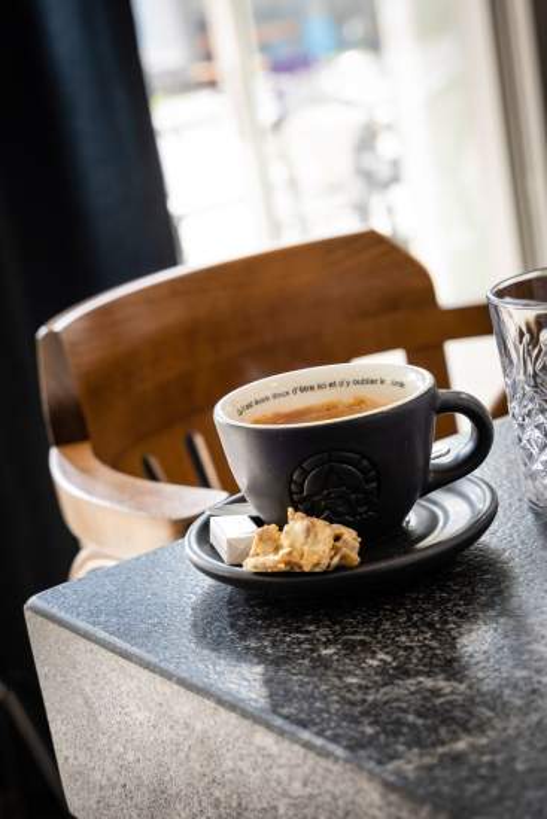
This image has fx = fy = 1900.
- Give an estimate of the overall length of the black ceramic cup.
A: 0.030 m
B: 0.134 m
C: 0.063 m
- B
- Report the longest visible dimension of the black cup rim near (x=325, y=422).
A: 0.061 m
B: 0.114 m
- B
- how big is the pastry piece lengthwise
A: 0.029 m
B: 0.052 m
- B
